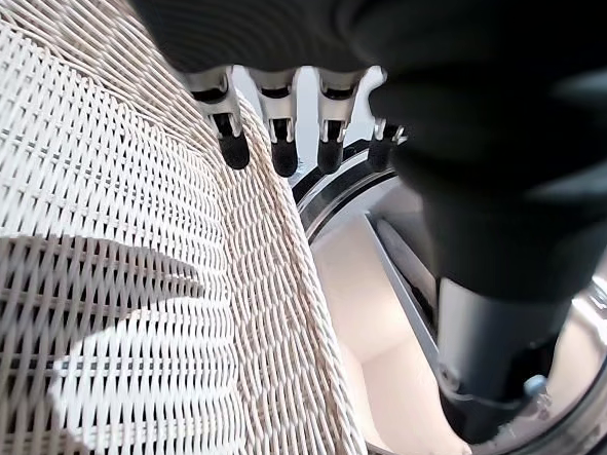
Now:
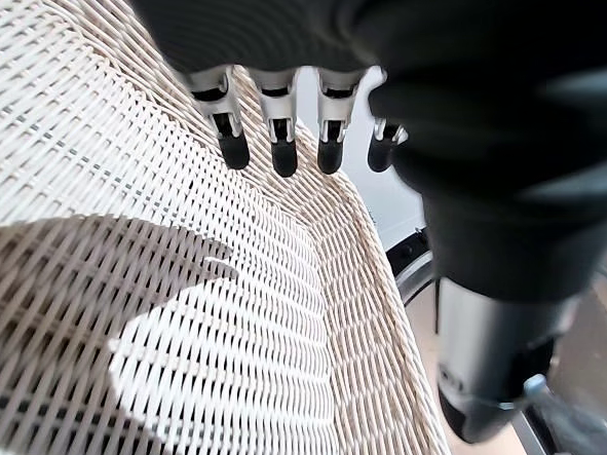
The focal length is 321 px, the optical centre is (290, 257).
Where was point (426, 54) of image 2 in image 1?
on the gripper
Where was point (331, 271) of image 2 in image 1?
[232, 200]
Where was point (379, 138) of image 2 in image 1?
on the gripper
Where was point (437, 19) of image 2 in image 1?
on the gripper
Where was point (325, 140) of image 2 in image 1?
on the gripper
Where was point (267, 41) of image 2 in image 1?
on the gripper
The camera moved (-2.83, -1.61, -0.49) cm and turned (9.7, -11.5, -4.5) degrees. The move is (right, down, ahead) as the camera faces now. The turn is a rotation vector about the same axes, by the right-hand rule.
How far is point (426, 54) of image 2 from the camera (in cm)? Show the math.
Same point in image 1: it moves with the camera, so can't triangulate
Estimated depth: about 4.8 cm
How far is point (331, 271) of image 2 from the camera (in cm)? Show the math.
Same point in image 1: (232, 200)
Lens distortion: small
Without the rotation = (232, 200) rotated by (-9.7, 11.5, 4.5) degrees = (300, 254)
Disparity in x = 300 - 331 = -31 px
Pixels from centre = 300 - 290 = 10 px
Depth = (focal length * move right - pixels from centre * move ahead) / disparity = (321 * (-2.83) - 10 * (-0.49)) / (-31) = (-908.43 - (-4.9)) / (-31) = -903.53 / (-31) = 29.1 cm
